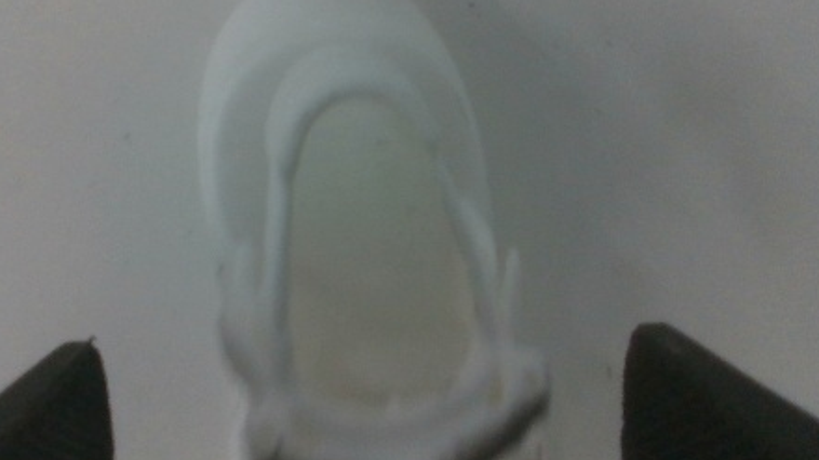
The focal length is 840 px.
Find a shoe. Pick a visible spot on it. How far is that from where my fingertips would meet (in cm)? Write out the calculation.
Where the fingertips would meet: at (376, 385), depth ≈ 11.9 cm
Shoe: at (360, 254), depth ≈ 16.7 cm
Ahead = object depth - fingertip depth = 16.7 - 11.9 = 4.8 cm
Right of the fingertips ≈ -0.2 cm
Down from the fingertips ≈ -1.4 cm
Total distance = √(ahead² + right² + down²) = √(4.8² + (-0.2)² + (-1.4)²) = 5.0 cm
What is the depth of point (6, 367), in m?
0.17
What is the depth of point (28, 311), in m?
0.17
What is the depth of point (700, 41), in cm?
16.8
